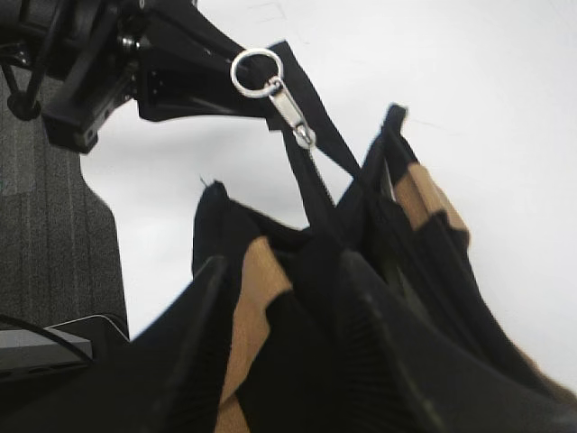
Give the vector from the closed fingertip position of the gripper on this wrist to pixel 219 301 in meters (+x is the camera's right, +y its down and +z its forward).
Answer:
(-0.015, -0.003, -0.022)

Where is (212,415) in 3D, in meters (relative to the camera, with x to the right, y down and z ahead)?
(-0.017, 0.046, 0.096)

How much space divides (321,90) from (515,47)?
222mm

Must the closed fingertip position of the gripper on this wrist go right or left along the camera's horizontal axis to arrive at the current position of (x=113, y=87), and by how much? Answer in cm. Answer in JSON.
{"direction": "left", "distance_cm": 7.9}

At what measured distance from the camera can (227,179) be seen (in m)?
0.423

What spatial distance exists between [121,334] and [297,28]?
653 mm

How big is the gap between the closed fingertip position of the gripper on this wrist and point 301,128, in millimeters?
101

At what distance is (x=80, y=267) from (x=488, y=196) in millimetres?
955

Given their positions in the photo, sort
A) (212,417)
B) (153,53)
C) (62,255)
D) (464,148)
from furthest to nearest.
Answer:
(62,255) > (464,148) > (153,53) > (212,417)

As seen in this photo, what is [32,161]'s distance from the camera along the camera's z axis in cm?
119.4

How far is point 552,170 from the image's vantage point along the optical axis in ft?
1.385

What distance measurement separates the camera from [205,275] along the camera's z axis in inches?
4.07

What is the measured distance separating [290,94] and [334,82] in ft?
0.936

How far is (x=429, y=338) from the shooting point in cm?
7.9

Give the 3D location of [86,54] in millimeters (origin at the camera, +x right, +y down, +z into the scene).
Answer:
(-87, -62, 190)

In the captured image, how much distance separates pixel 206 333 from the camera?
3.45 inches

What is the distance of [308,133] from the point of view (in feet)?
0.665

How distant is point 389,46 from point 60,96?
393 millimetres

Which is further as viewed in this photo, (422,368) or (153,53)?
(153,53)

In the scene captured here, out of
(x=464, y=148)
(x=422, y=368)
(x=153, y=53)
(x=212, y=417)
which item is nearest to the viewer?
(x=422, y=368)

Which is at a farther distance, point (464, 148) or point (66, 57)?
point (464, 148)

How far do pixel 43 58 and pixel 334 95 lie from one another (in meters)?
0.310

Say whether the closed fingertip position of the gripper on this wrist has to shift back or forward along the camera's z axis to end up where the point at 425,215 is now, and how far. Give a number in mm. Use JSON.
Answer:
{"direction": "forward", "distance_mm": 90}

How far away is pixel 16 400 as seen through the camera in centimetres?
55.1

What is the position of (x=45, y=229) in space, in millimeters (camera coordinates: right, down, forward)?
(-607, 73, 1105)

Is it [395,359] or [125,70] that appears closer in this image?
[395,359]

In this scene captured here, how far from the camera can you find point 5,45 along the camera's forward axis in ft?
0.696
